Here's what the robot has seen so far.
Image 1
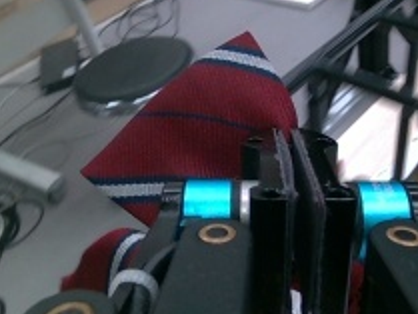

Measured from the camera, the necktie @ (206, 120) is 0.127 meters away.
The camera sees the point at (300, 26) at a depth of 1.899 meters.
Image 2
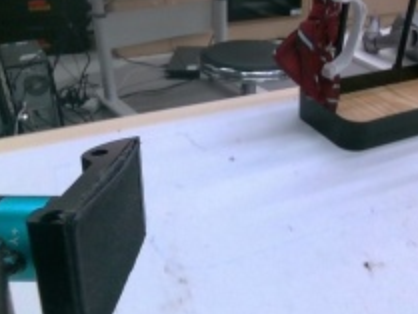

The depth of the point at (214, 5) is 2.016 meters.
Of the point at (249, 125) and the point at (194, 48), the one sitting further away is the point at (194, 48).
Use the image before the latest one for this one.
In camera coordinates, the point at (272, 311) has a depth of 0.084 meters.
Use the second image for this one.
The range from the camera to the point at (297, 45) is 0.352 meters.
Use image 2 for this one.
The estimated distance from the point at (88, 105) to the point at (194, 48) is 0.865 meters.
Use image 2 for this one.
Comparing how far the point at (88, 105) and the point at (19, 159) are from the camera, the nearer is the point at (19, 159).
